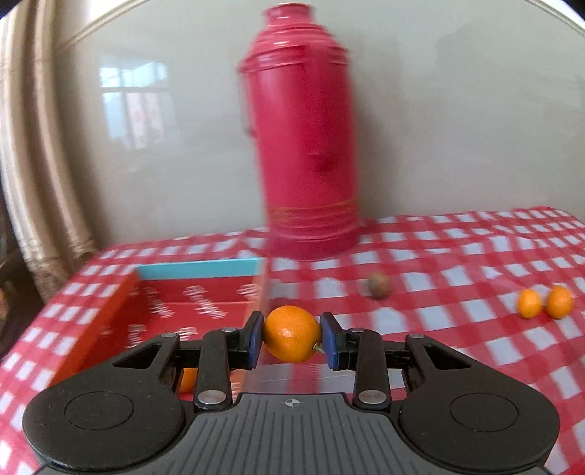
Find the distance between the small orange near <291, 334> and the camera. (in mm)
128 mm

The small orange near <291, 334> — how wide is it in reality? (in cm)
3 cm

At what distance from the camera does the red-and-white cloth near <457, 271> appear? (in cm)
31 cm

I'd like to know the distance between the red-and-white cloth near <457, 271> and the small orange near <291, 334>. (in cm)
28 cm

